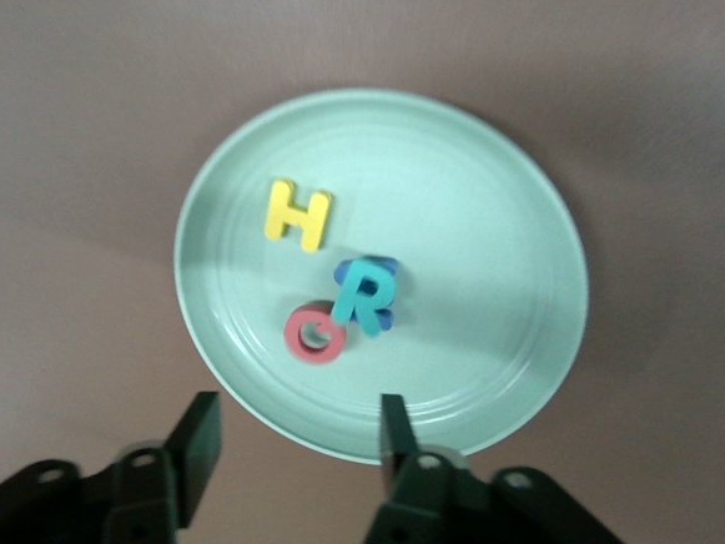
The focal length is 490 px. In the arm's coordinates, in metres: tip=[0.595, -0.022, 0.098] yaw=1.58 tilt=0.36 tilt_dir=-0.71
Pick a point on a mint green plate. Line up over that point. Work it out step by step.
Mint green plate: pixel (434, 194)
Going straight down, the gripper lands at: (353, 308)
Gap right in the image ≈ 0.038 m
Gap up in the image ≈ 0.060 m
Image right, in the arm's axes = (cos(yaw), sin(yaw)) = (cos(1.58), sin(1.58)) = (-0.009, 1.000)
Image up, in the arm's axes = (-sin(yaw), cos(yaw)) = (-1.000, -0.009)
Move = gap right · image right + gap up · image up = 0.038 · (-0.009, 1.000) + 0.060 · (-1.000, -0.009) = (-0.060, 0.037) m
Target = tip + move = (0.595, -0.022) + (-0.060, 0.037) = (0.535, 0.015) m
Length of the move = √((-0.060)² + 0.037²) = 0.070 m
Already lined up (within 0.02 m)? 0.070 ≥ 0.02, so no
